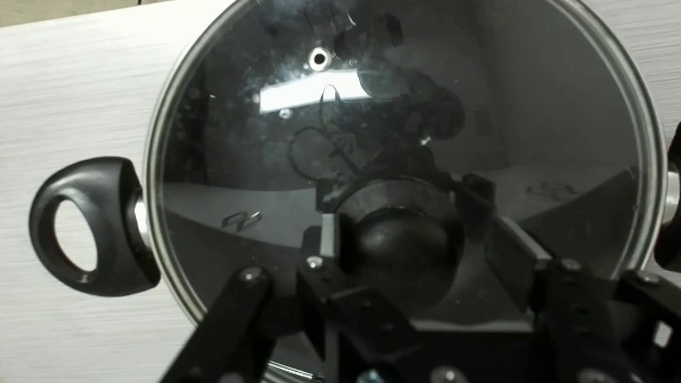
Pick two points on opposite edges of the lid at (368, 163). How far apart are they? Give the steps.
Actual size ≈ 22.0 cm
Opposite edges: (148, 163), (661, 163)
Size in pixels = 661 - 148 = 513 px
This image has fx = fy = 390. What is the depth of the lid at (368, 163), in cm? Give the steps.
Depth = focal length * actual size / size in pixels = 390 * 22.0 / 513 = 16.7 cm
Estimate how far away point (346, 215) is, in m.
0.153
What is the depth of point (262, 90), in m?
0.160
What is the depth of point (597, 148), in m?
0.162
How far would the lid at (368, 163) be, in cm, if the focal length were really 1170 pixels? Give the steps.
Depth = focal length * actual size / size in pixels = 1170 * 22.0 / 513 = 50.2 cm
